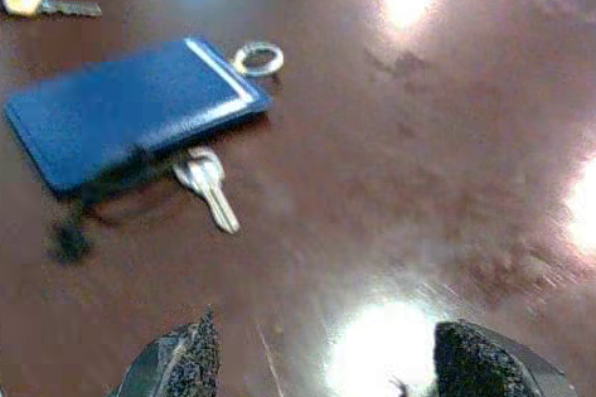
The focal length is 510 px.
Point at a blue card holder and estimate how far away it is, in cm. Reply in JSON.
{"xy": [159, 100], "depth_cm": 23.5}
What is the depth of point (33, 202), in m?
0.207
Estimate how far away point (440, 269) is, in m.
0.189
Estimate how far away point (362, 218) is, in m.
0.204
